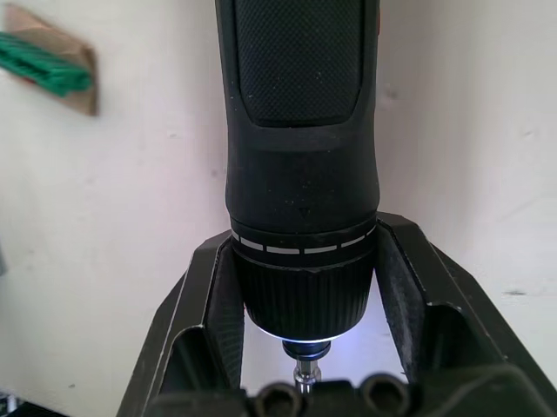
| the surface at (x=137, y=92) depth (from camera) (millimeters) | 123 |
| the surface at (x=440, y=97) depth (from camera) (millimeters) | 98 |
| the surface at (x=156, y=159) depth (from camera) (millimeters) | 131 |
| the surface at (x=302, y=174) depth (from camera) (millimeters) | 70 |
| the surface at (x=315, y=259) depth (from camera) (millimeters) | 76 |
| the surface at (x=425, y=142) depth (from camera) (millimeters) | 104 |
